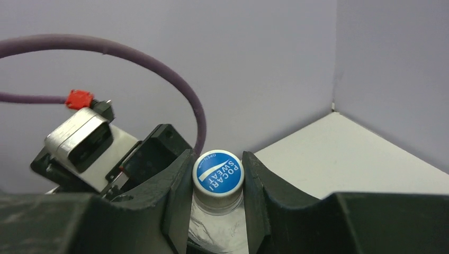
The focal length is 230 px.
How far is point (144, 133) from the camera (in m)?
0.624
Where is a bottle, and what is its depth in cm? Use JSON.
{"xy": [226, 206], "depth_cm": 13.0}
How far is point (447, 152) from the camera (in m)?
0.590
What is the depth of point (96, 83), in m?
0.513
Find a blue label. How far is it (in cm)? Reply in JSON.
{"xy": [218, 172], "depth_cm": 12.6}
